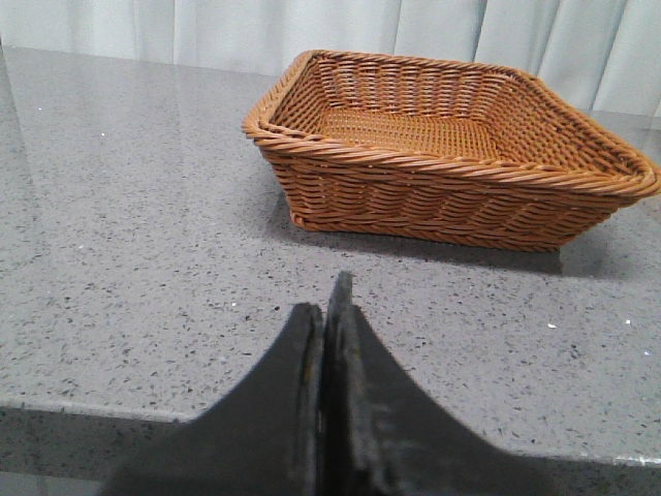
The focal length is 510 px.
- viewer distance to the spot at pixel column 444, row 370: 220 mm
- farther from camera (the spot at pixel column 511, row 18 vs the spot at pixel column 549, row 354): The spot at pixel column 511, row 18
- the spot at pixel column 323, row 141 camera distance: 270 mm
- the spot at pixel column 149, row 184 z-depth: 364 mm
